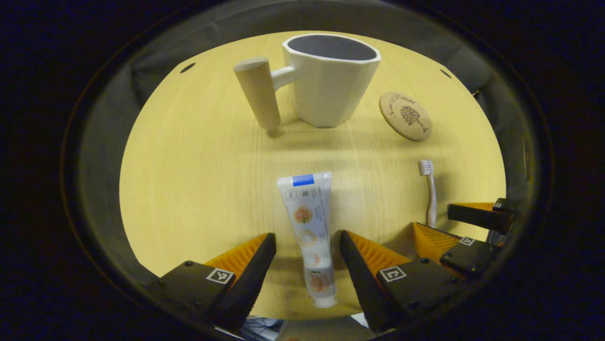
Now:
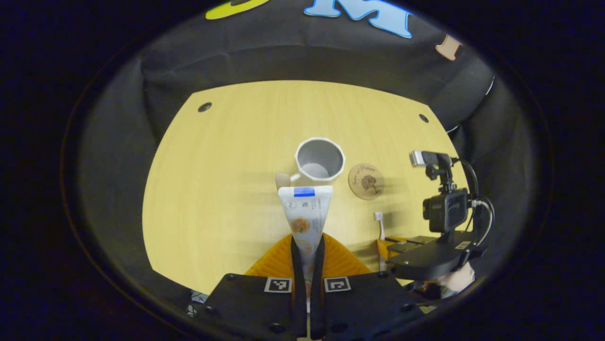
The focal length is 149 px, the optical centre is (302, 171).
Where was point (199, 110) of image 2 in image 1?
[182, 71]
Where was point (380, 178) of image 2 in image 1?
[424, 114]
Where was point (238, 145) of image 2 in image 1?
[214, 87]
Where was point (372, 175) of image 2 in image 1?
[412, 107]
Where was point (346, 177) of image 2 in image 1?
[377, 106]
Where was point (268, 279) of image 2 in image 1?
on the gripper
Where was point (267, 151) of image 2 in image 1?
hidden
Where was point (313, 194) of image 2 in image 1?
moved
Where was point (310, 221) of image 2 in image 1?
moved
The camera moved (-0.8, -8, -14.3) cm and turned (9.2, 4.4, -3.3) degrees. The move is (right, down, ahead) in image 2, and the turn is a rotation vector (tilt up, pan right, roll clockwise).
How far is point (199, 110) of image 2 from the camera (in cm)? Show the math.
In image 1: (182, 71)
Lens distortion: too large to triangulate
Depth ≈ 43.0 cm
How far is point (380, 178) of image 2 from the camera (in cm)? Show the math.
In image 1: (424, 114)
Lens distortion: too large to triangulate
Depth ≈ 33.8 cm
